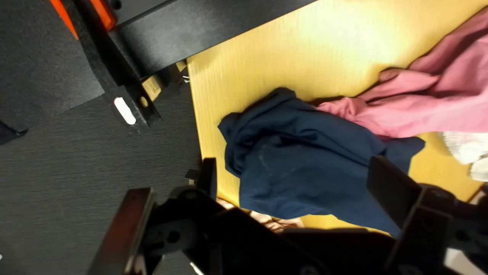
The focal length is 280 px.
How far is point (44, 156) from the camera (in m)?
1.314
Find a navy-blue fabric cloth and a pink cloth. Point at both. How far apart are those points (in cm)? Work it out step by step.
Navy-blue fabric cloth: pixel (300, 152), depth ≈ 33.7 cm
Pink cloth: pixel (427, 97), depth ≈ 34.9 cm
Difference across the image ≈ 17.4 cm
Depth difference = 34.9 - 33.7 = 1.2 cm
Straight-line distance = √(difference across the image² + depth difference²) = √(17.4² + 1.2²) = 17.4 cm
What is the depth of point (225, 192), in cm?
46.5
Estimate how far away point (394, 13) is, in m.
0.352
